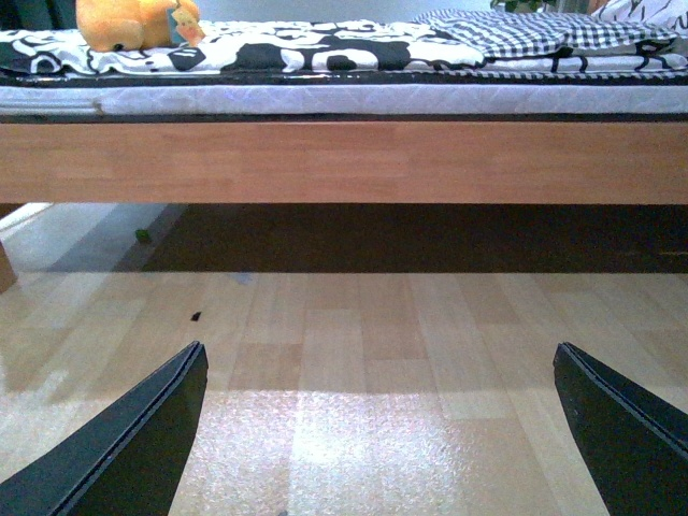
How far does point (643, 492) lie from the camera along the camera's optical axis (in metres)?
0.08

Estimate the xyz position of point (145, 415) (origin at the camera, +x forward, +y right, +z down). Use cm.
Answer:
(7.5, -3.5, 2.7)

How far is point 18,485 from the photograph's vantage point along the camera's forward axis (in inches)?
2.39

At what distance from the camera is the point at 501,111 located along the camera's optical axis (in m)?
0.84

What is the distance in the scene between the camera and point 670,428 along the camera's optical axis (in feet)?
0.24

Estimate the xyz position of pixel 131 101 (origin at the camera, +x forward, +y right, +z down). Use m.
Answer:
(0.829, -0.415, -0.313)

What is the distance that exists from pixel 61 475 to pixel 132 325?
1016mm

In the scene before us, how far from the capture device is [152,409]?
0.252ft

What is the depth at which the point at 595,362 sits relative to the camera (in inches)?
3.54

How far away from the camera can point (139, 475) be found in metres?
0.07

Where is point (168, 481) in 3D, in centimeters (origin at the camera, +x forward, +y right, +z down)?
(8.4, -3.5, 4.3)

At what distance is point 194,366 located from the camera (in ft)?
0.30

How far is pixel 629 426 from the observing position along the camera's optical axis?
0.08 metres
